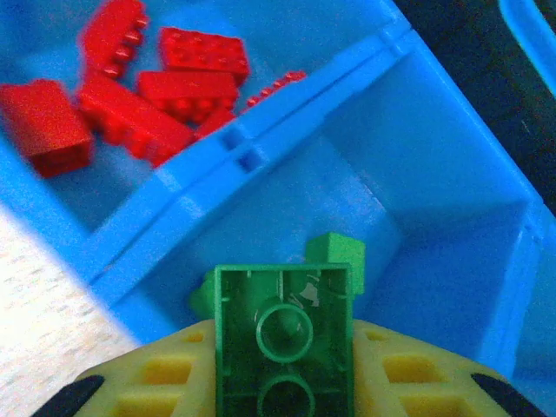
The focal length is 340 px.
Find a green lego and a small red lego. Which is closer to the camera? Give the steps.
Green lego: pixel (333, 248), depth ≈ 23.5 cm
Small red lego: pixel (109, 39), depth ≈ 20.1 cm
Compare the depths: 20.1 < 23.5
Answer: small red lego
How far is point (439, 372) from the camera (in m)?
0.06
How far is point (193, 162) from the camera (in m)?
0.12
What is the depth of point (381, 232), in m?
0.30
